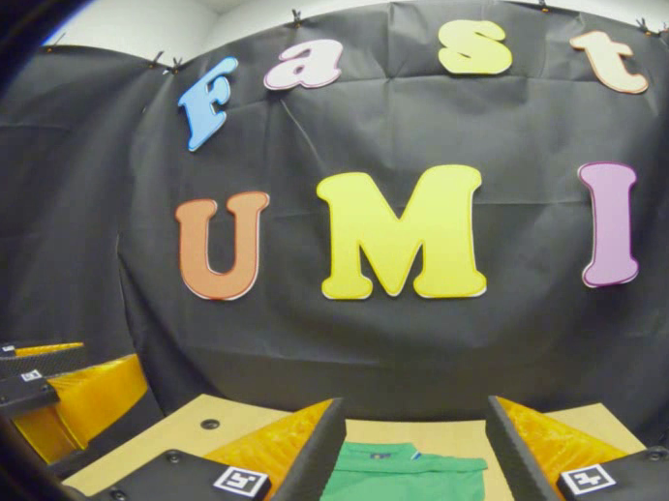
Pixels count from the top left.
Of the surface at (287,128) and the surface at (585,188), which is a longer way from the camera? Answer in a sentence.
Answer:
That would be the surface at (287,128).
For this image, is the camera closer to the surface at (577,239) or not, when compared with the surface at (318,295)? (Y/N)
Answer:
Y.
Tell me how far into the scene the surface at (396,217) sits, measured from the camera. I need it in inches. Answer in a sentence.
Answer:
I'd say 25 in.
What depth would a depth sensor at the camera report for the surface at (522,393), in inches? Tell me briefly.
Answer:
21 in.
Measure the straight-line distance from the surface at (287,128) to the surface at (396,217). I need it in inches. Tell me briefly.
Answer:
About 15 in.
